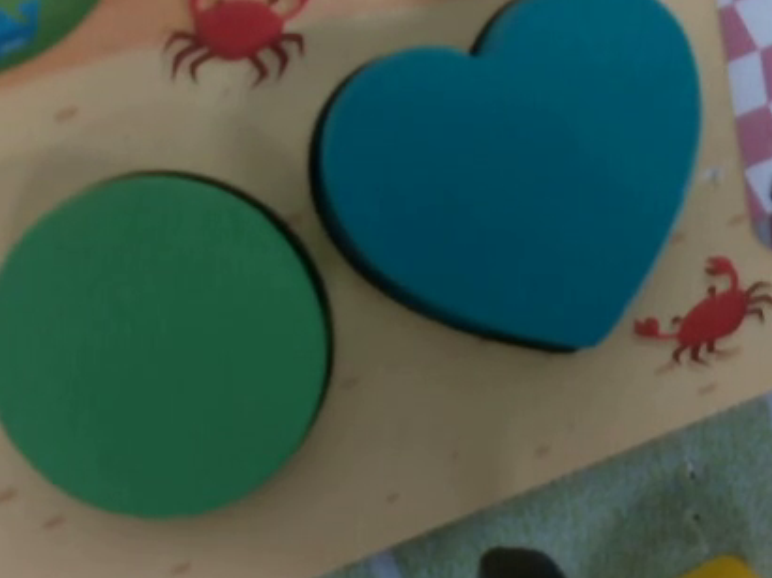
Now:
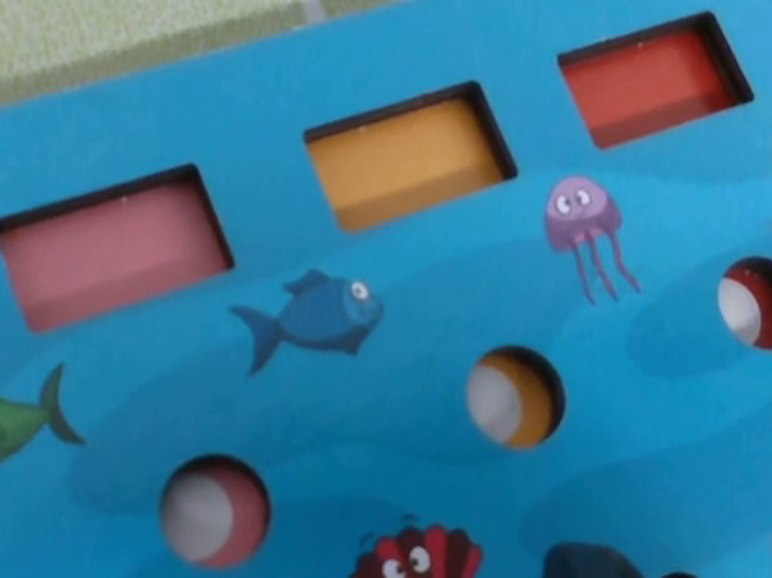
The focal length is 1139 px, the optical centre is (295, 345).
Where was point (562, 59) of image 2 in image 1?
out of view
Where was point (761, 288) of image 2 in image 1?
out of view
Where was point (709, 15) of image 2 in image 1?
out of view
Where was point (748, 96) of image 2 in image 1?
out of view
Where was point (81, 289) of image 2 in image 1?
out of view
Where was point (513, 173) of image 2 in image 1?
out of view
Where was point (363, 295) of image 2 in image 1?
out of view
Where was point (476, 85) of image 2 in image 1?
out of view
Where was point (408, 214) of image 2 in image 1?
out of view
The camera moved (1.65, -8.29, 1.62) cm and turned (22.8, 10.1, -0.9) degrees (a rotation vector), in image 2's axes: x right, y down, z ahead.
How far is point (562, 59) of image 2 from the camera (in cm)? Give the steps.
In image 1: out of view, so can't triangulate
Depth ≈ 15.5 cm
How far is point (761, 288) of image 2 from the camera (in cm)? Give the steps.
In image 1: out of view, so can't triangulate
Depth ≈ 15.3 cm
